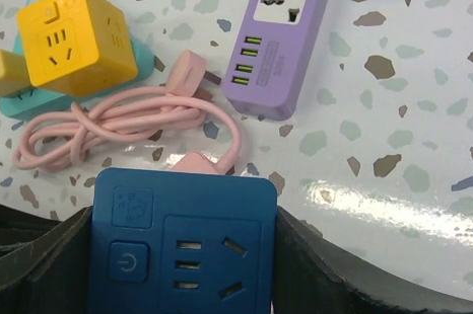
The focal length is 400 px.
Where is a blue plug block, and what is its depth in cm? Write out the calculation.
Pixel: (180, 278)
Endpoints: (92, 260), (271, 271)
Size in pixels = √((271 − 92)² + (271 − 260)²) = 179 px
True size ≈ 5.6 cm
Depth = focal length × true size / size in pixels = 400 × 5.6 / 179 = 12.5 cm
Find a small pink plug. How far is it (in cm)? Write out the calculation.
Pixel: (189, 70)
Endpoints: (173, 68), (200, 82)
Size in pixels = √((200 − 173)² + (82 − 68)²) = 30 px
True size ≈ 2.4 cm
Depth = focal length × true size / size in pixels = 400 × 2.4 / 30 = 32.0 cm
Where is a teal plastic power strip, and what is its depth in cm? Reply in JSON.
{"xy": [30, 103], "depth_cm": 35.7}
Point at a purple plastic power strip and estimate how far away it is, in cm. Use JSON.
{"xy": [265, 73], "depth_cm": 27.8}
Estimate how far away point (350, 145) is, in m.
0.28
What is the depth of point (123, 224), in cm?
12.5
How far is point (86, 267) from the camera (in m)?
0.13
